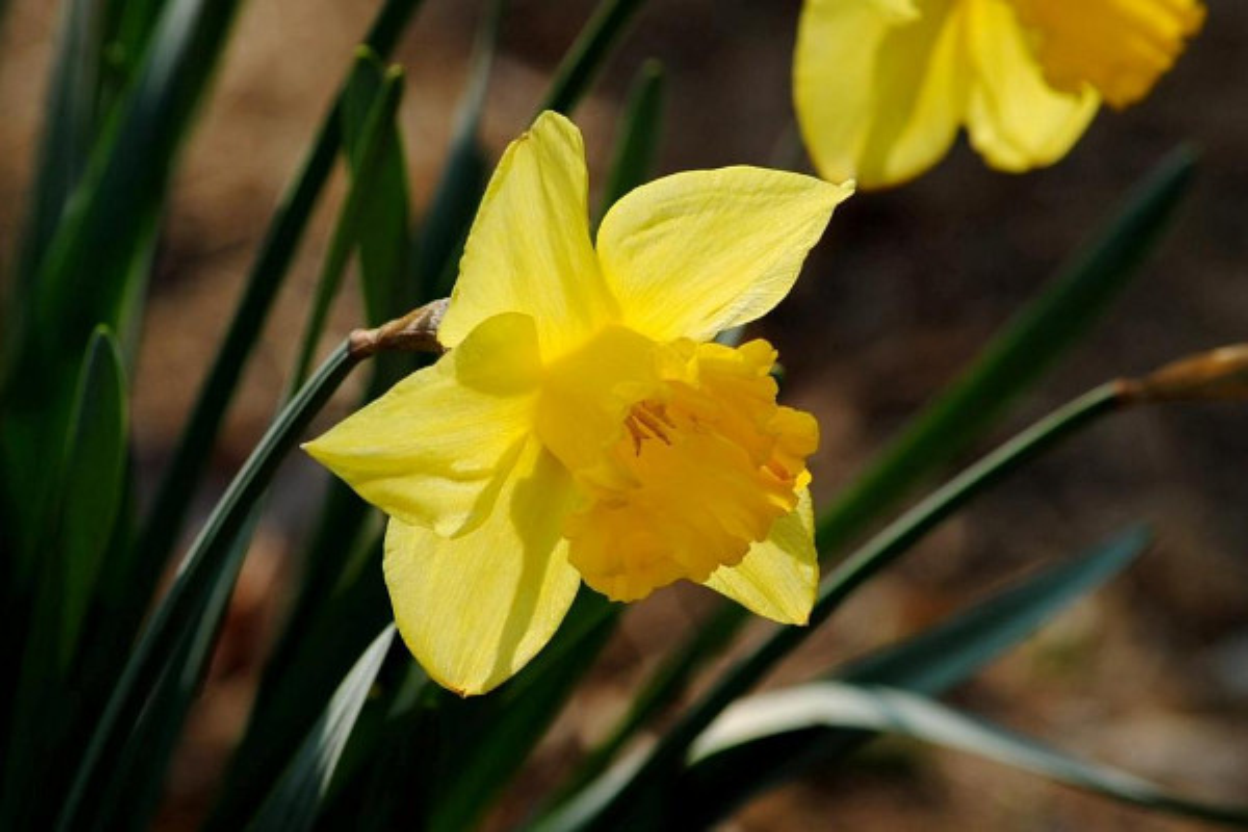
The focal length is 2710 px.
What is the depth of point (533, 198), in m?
0.34
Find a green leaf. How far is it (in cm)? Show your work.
Pixel: (912, 670)
Edge pixels: (679, 812), (1145, 533)
Span in pixels = √((1145 - 679)² + (812 - 533)²) = 543 px
Real span ≈ 9.5 cm
Distance from the camera = focal length · real span / span in pixels = 2710 · 9.5 / 543 = 47.4 cm
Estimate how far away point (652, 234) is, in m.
0.34
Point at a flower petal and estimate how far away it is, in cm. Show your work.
Pixel: (487, 581)
Edge pixels: (427, 670), (562, 469)
Span in pixels = √((562 - 427)² + (670 - 469)²) = 242 px
Real span ≈ 3.1 cm
Distance from the camera = focal length · real span / span in pixels = 2710 · 3.1 / 242 = 34.7 cm
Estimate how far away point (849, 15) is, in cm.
43.4
